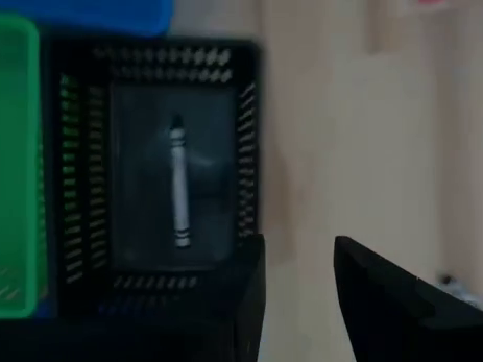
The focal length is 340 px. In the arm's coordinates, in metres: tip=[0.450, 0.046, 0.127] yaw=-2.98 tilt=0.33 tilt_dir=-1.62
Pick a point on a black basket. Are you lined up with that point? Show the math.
Black basket: pixel (148, 166)
Going straight down, the gripper lands at: (271, 208)
Gap right in the picture ≈ -0.082 m
Gap up in the picture ≈ 0.030 m
Picture right, in the arm's axes = (cos(yaw), sin(yaw)) = (cos(-2.98), sin(-2.98)) = (-0.987, -0.161)
Picture up, in the arm's axes = (-sin(yaw), cos(yaw)) = (0.161, -0.987)
Move = gap right * picture right + gap up * picture up = -0.082 * (-0.987, -0.161) + 0.030 * (0.161, -0.987) = (0.086, -0.016) m
Goal = tip + move = (0.450, 0.046) + (0.086, -0.016) = (0.536, 0.030) m
Distance to move = sqrt(0.086^2 + (-0.016)^2) = 0.087 m
Lined up (within 0.02 m)? 0.087 >= 0.02, so no
